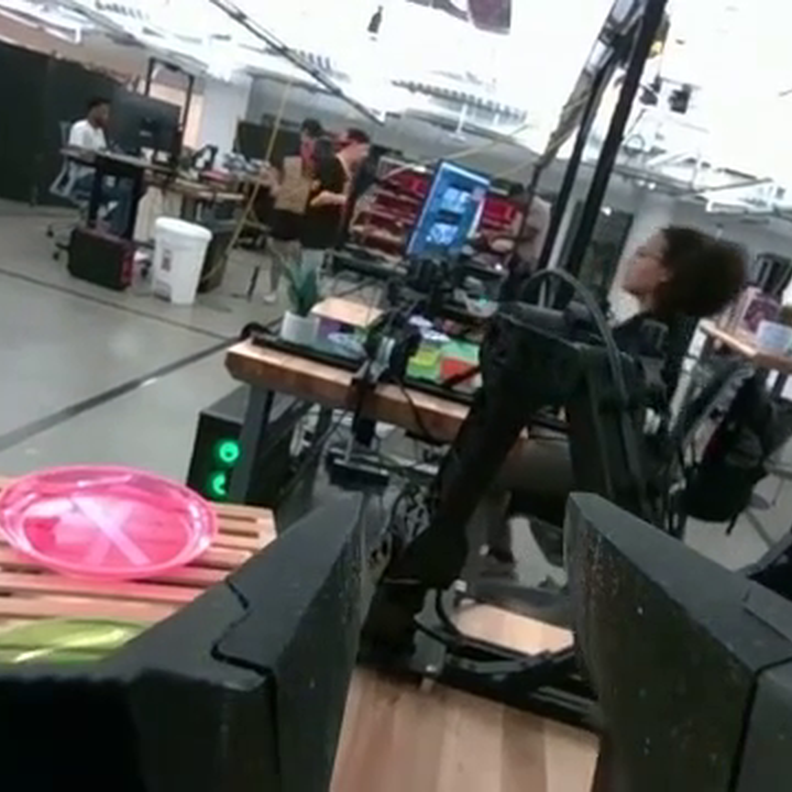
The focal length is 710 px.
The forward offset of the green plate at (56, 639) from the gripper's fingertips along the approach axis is 10 in.
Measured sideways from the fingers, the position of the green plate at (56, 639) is 9 in to the left.
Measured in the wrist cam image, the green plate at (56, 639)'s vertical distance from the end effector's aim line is 8 in down.
